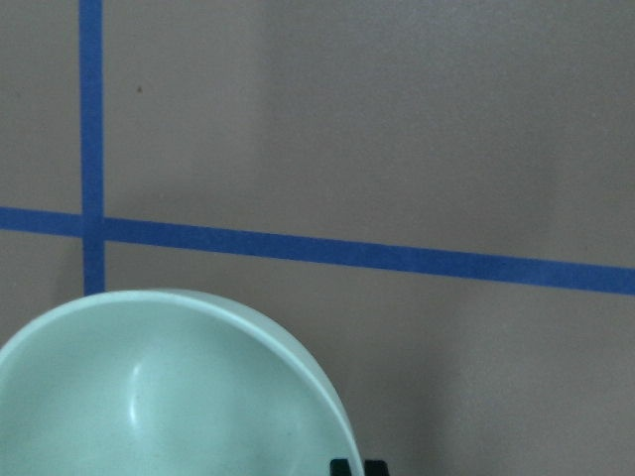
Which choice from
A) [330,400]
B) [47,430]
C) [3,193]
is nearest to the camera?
[330,400]

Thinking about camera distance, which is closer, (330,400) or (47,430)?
(330,400)

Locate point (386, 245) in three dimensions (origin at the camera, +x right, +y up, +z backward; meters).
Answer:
(0.027, -0.004, -0.177)

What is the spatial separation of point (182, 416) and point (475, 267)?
0.440 feet

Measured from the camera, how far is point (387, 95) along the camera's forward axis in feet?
0.551

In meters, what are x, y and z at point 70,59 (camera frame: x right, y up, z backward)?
(-0.099, 0.071, -0.183)

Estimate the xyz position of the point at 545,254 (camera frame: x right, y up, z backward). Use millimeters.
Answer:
(84, -7, -169)

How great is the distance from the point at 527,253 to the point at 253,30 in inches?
5.19

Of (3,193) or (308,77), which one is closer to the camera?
(308,77)

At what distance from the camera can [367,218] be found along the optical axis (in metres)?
0.177

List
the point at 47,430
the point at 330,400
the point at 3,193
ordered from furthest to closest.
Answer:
the point at 3,193 > the point at 47,430 > the point at 330,400

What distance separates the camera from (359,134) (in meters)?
0.172

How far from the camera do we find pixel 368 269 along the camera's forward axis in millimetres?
180

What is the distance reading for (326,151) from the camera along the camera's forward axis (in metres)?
0.175

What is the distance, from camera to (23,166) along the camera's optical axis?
0.194 metres

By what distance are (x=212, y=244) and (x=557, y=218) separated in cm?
13.2

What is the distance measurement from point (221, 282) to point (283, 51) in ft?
0.309

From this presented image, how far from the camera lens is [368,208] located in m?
0.176

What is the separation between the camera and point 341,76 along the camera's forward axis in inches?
6.66

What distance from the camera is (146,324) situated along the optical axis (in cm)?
18.0

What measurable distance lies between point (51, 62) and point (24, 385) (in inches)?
4.96

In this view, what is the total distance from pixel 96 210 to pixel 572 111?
18.8 centimetres
